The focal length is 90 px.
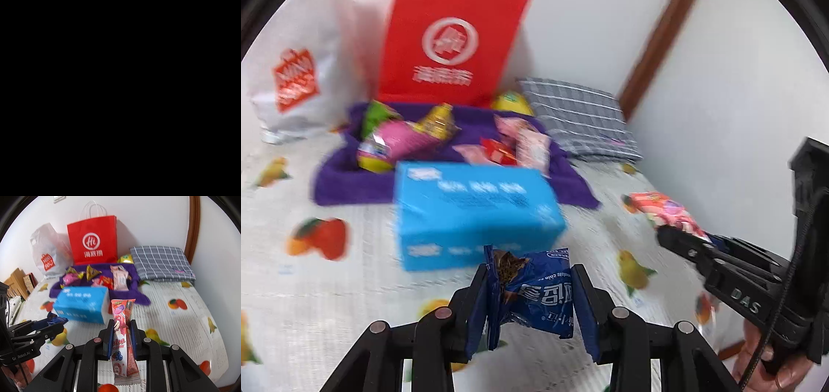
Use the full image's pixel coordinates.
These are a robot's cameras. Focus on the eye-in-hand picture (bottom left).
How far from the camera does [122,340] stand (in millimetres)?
85

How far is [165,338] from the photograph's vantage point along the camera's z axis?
0.665ft

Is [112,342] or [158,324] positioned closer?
[112,342]

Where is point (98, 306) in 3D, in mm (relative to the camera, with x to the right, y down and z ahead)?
(-55, 18, 208)

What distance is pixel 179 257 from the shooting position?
0.429 meters

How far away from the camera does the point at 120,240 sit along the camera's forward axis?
1.475ft

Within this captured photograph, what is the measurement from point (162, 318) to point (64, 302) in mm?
275

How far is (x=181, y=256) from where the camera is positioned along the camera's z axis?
43.0cm

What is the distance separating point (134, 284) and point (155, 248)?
11.99 inches

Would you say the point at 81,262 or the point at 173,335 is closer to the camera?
the point at 173,335

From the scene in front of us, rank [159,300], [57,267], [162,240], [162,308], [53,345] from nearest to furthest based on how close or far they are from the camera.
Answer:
[53,345] → [162,308] → [159,300] → [57,267] → [162,240]

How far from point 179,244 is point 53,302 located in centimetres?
75.1

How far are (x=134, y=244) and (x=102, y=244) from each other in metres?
0.201

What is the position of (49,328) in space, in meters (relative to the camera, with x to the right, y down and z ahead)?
(-0.111, 0.046, 0.103)

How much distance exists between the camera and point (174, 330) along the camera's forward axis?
0.705 ft

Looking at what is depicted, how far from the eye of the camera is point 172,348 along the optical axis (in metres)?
0.061

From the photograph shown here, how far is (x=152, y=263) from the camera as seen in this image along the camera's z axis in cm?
40.5
